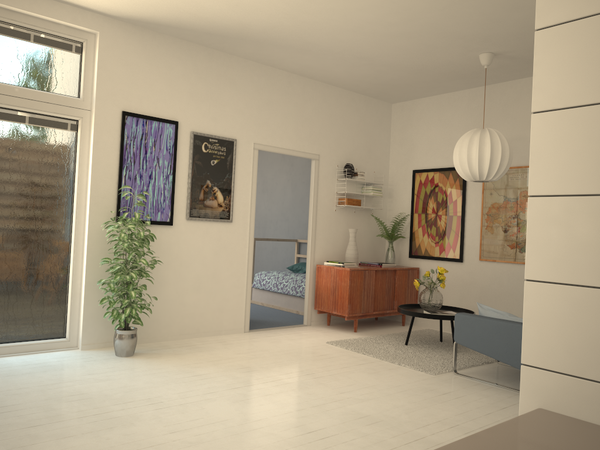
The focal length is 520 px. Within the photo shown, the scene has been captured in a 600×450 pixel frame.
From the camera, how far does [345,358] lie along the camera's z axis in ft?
15.2

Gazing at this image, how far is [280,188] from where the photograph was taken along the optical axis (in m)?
8.84

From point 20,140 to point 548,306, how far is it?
451cm

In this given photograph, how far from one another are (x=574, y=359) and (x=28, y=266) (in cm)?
451

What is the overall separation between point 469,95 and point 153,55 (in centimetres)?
363

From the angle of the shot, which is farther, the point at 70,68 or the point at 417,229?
the point at 417,229

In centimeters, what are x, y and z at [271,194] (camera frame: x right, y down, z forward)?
(-49, -47, 901)

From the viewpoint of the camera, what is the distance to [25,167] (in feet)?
13.9

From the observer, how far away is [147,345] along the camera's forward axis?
4726 mm

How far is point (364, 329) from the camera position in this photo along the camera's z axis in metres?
6.11

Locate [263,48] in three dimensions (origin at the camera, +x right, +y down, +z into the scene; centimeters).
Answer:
(-36, -171, 515)

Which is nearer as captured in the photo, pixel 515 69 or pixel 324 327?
pixel 515 69

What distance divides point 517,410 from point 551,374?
3.28m

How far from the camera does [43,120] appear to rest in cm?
433

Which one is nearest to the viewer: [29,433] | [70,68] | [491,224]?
[29,433]

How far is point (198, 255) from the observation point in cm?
516

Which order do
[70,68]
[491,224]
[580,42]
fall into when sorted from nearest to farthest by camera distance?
[580,42], [70,68], [491,224]

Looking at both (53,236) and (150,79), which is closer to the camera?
(53,236)

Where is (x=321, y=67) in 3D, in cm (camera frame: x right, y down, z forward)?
(23, -167, 563)

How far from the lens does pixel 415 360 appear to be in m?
4.63

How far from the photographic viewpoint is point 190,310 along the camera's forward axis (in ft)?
16.8

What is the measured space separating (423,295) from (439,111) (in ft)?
8.11

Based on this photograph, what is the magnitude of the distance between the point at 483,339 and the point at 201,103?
3.38m
